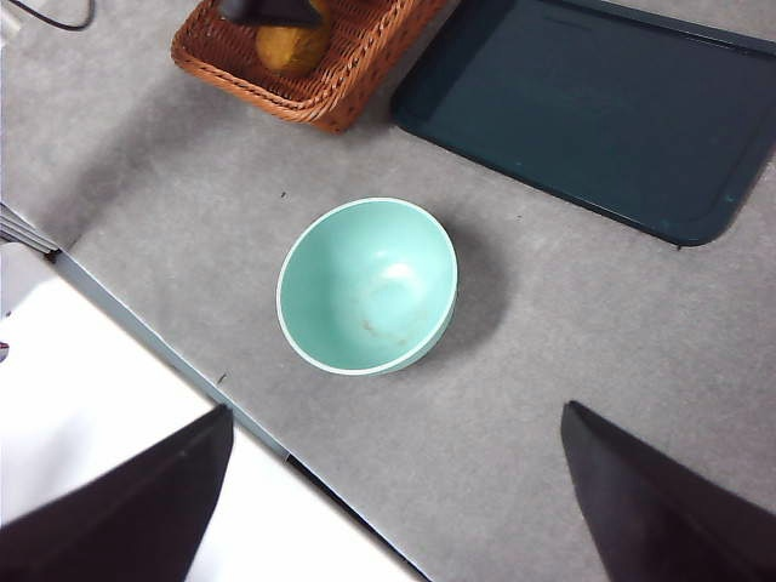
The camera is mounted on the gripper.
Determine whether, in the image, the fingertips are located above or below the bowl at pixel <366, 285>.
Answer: In the image, the fingertips are below the bowl at pixel <366, 285>.
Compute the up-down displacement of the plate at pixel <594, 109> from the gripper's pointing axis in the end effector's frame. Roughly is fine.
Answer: That's 0.05 meters up, gripper frame.
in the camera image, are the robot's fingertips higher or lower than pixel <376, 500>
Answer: In the camera image, the robot's fingertips appear higher than pixel <376, 500>.
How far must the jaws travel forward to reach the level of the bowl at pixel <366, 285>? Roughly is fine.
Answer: 0.27 meters or so.
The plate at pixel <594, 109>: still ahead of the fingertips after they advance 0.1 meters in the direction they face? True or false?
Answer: true
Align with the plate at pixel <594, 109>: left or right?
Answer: I'm going with right.
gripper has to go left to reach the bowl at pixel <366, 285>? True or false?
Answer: true
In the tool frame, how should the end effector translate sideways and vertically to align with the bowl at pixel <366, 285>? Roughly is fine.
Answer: The gripper should go 0.02 meters left and 0.07 meters down.
